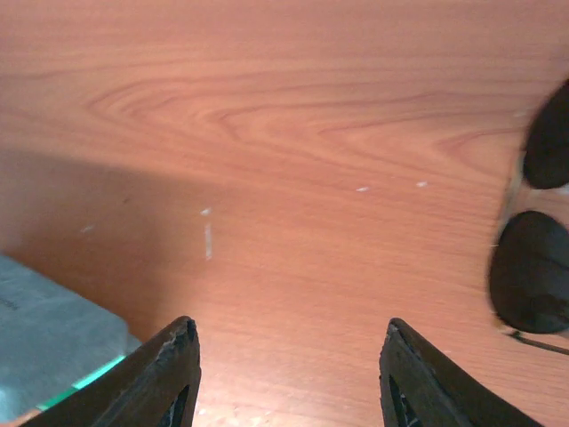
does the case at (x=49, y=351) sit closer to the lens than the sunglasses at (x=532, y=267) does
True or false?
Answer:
true
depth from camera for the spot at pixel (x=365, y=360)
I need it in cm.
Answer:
21.2 cm
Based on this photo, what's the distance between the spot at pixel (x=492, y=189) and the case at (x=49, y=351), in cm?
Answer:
24.6 cm
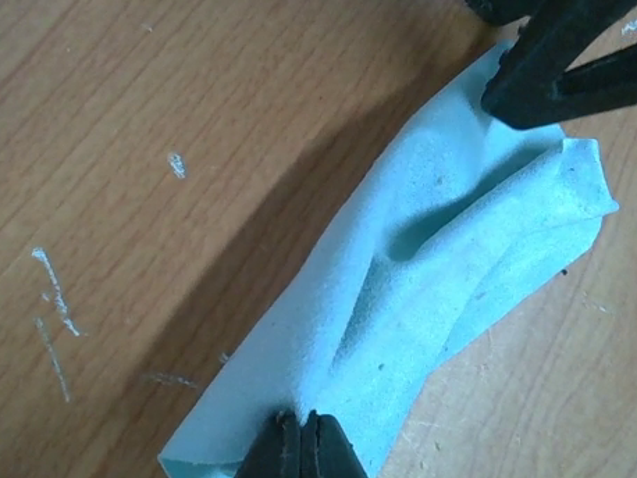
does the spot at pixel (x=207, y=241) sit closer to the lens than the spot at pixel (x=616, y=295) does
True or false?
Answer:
true
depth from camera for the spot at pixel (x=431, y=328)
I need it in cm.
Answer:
12.7 cm
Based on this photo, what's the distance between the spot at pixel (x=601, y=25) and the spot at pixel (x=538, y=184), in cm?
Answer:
4.6 cm
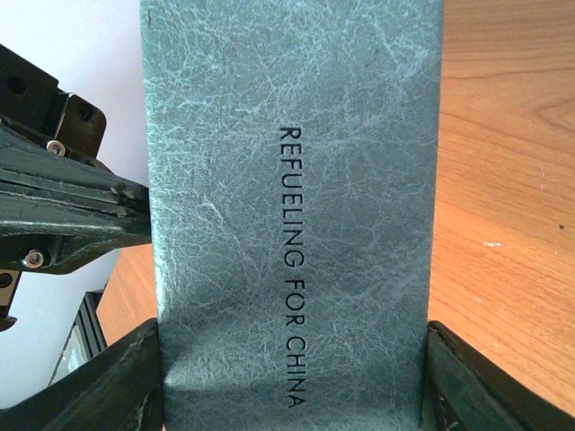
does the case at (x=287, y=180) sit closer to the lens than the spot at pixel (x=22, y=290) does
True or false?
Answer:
true
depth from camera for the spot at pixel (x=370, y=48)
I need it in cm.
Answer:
7.4 cm
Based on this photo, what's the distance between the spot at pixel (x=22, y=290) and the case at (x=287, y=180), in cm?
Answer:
75.4 cm
